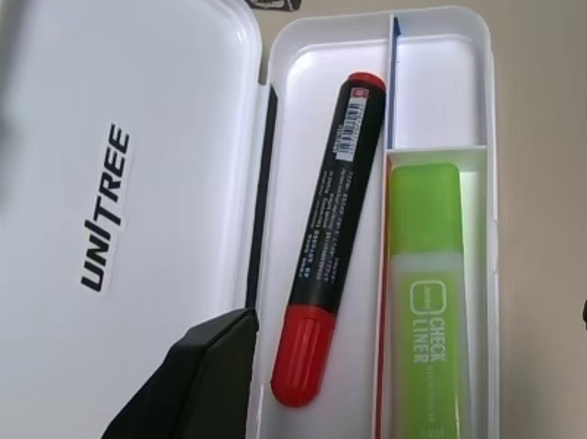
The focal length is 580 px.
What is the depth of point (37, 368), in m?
0.15
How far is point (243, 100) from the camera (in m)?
0.22
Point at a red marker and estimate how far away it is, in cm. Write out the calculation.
Location: (356, 122)
Endpoints: (290, 406), (368, 73)
Apparent span = sqrt((368 - 290)**2 + (406 - 73)**2) = 342 px
True span ~ 12.6 cm
Distance from the camera = focal length * true span / apparent span = 580 * 12.6 / 342 = 21.4 cm
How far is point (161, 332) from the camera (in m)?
0.18
